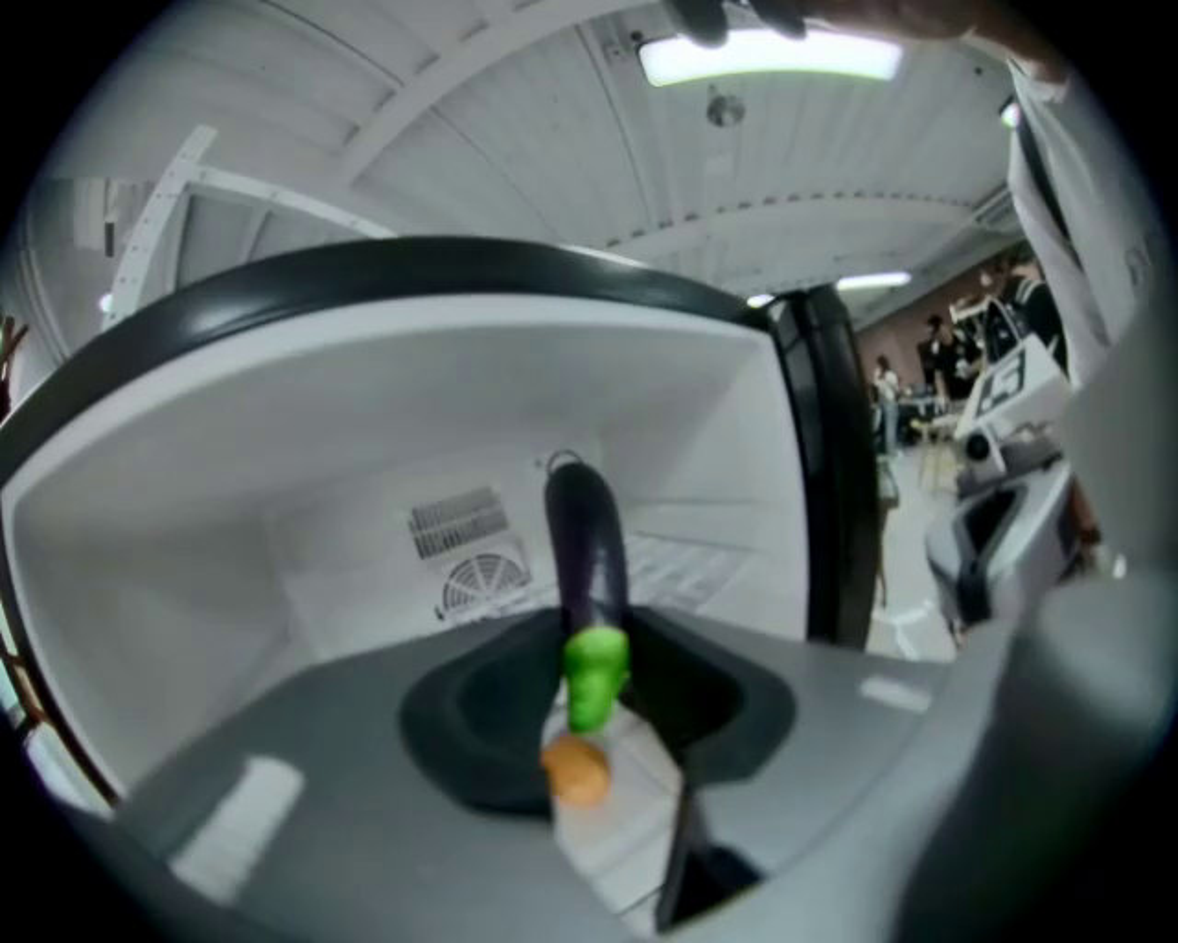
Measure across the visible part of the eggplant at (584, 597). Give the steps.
True size ≈ 2.6 cm
Opposite edges: (561, 600), (627, 592)
Apparent size = √((627 − 561)² + (600 − 592)²) = 66 px
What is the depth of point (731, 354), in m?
0.16
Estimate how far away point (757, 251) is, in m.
2.23
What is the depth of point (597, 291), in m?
0.09
